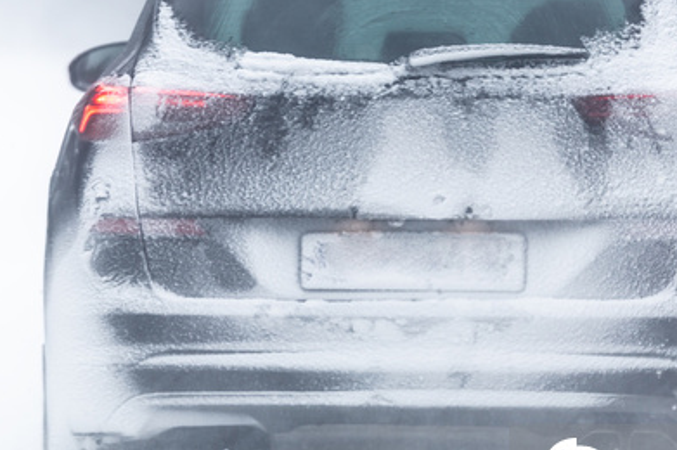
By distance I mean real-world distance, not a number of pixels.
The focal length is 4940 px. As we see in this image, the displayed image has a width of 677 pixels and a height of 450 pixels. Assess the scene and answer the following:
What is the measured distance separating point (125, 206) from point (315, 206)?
1.63ft

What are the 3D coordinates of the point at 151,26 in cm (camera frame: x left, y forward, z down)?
(44, 1176, -47)

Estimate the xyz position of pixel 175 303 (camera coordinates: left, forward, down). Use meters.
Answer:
(0.36, 11.08, 0.18)

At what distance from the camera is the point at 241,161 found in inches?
437

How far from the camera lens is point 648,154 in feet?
36.0

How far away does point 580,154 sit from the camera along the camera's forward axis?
10943 millimetres

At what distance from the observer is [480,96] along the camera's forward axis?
36.3ft

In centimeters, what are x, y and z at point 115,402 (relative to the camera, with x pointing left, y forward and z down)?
(51, 1124, 40)

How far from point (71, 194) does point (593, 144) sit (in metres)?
1.26

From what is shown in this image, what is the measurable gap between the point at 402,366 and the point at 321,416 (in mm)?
259

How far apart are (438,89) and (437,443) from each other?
2.62 ft

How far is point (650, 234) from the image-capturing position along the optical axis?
35.7 ft

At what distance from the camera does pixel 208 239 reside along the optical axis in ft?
36.4

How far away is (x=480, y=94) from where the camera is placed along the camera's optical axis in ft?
36.3

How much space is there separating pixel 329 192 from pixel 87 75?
381 cm

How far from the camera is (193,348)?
11074mm

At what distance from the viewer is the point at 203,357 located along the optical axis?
1106cm

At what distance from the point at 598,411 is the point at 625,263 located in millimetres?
331
